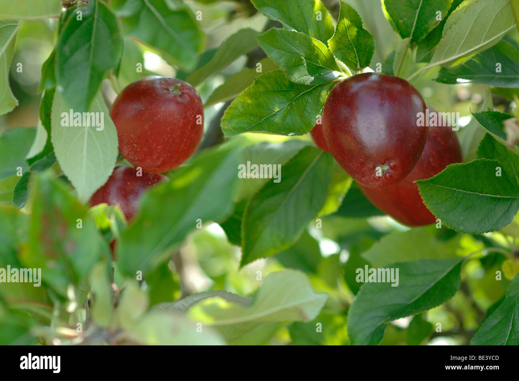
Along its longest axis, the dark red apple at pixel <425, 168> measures 7.2 centimetres.
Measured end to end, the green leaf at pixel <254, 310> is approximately 8.6 centimetres.
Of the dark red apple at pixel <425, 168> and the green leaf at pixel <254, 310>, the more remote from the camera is the dark red apple.
